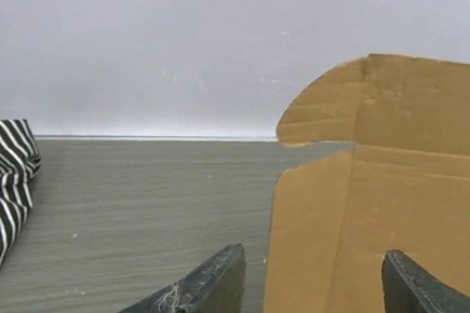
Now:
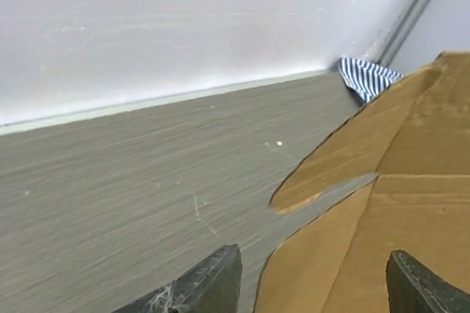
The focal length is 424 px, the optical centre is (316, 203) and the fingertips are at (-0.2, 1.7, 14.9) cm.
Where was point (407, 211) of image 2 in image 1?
[383, 179]
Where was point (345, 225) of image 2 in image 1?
[338, 180]
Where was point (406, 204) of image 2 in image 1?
[381, 172]
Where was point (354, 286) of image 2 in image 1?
[355, 249]
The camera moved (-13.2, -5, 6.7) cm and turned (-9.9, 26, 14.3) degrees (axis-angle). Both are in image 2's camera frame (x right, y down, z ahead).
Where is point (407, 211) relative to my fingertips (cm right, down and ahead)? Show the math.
Match in image 1: (383, 179)
Lens distortion: small
With the camera's turn undone = (383, 179) rotated by (9.9, -26, -14.3) degrees = (168, 110)
Shift in x = 168 - 407 = -239 px
Pixels from centre = 168 - 316 = -148 px
Depth = (focal length · move right - pixels from centre · move ahead) / shift = (424 · (-13.2) - (-148) · 6.7) / (-239) = (-5596.8 - (-991.6)) / (-239) = -4605.2 / (-239) = 19.3 cm
Right of the camera = (x - centre x) · depth / focal length = (407 - 316) · 19.3 / 424 = 4.1 cm
Down from the camera = (y - centre y) · depth / focal length = (211 - 203) · 19.3 / 424 = 0.4 cm
Offset = (right, down, depth) - fingertips = (4.1, 0.4, 19.3) - (-0.2, 1.7, 14.9) = (4.3, -1.3, 4.4) cm
Between the fingers? no
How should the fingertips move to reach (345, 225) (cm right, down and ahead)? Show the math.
Match in image 1: (338, 180)
Lens distortion: small
With the camera's turn undone = (338, 180) rotated by (9.9, -26, -14.3) degrees = (118, 120)
Shift in x = 118 - 345 = -227 px
Pixels from centre = 118 - 316 = -198 px
Depth = (focal length · move right - pixels from centre · move ahead) / shift = (424 · (-13.2) - (-198) · 6.7) / (-227) = (-5596.8 - (-1326.6)) / (-227) = -4270.2 / (-227) = 18.8 cm
Right of the camera = (x - centre x) · depth / focal length = (345 - 316) · 18.8 / 424 = 1.3 cm
Down from the camera = (y - centre y) · depth / focal length = (225 - 203) · 18.8 / 424 = 1.0 cm
Offset = (right, down, depth) - fingertips = (1.3, 1.0, 18.8) - (-0.2, 1.7, 14.9) = (1.5, -0.7, 3.9) cm
Between the fingers? no
